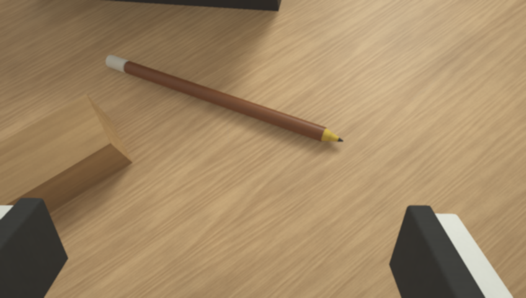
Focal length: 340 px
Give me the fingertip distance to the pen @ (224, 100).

Distance from the fingertips to the pen @ (224, 100): 100 mm.

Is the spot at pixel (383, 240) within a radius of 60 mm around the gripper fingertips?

nope

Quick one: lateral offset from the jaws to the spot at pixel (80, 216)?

In the left-right direction, the spot at pixel (80, 216) is displaced from the claw by 82 mm to the left.

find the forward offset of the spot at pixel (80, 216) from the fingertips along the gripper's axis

Counting only the direction the gripper points, the spot at pixel (80, 216) is ahead of the jaw tips by 56 mm.

